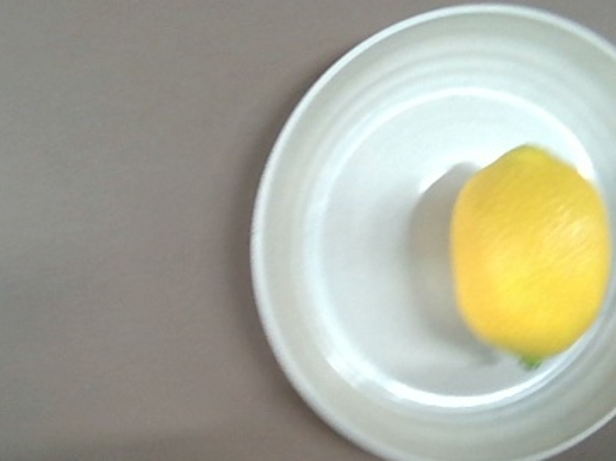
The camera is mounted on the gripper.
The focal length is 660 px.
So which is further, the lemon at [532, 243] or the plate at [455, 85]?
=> the plate
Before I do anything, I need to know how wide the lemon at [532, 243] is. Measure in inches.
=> 2.3 inches
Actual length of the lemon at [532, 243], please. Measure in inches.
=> 3.4 inches
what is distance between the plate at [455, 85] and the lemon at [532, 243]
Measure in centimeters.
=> 9.0 centimeters
